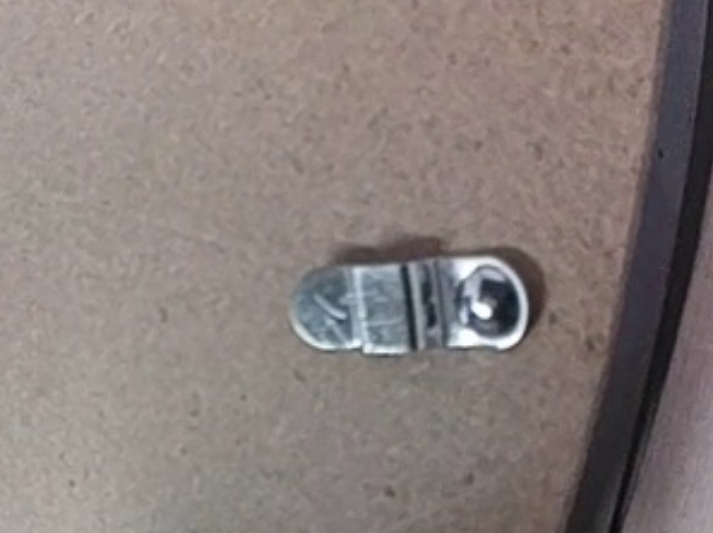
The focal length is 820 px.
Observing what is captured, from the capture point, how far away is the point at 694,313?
8.2 centimetres

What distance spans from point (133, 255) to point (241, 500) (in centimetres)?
4.0

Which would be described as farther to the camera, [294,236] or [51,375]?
[51,375]

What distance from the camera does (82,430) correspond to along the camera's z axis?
13.3 centimetres

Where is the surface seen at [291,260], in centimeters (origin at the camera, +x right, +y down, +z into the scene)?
(-0.8, -0.1, 10.3)

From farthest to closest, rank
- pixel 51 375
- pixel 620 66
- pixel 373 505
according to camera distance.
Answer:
pixel 51 375, pixel 373 505, pixel 620 66

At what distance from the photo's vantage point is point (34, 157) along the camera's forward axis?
0.133 m

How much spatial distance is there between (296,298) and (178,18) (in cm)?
4.3

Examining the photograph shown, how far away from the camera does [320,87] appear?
0.098 m

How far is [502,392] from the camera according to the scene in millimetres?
88

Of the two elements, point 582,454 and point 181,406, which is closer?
point 582,454

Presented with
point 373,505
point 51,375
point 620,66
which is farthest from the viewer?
point 51,375

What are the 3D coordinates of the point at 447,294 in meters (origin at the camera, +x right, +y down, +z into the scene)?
(0.010, 0.003, 0.090)

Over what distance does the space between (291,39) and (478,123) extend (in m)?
0.027

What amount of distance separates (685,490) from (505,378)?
0.024 meters

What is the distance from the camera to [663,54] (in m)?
0.077

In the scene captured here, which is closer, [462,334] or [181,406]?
[462,334]

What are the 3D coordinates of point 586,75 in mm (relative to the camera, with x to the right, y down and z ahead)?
(23, -19, 80)

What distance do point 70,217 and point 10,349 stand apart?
0.033m

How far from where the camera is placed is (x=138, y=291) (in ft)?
0.397

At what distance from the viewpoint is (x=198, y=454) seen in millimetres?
117

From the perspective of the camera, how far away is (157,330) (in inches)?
4.68

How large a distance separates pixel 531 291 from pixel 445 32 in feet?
0.096
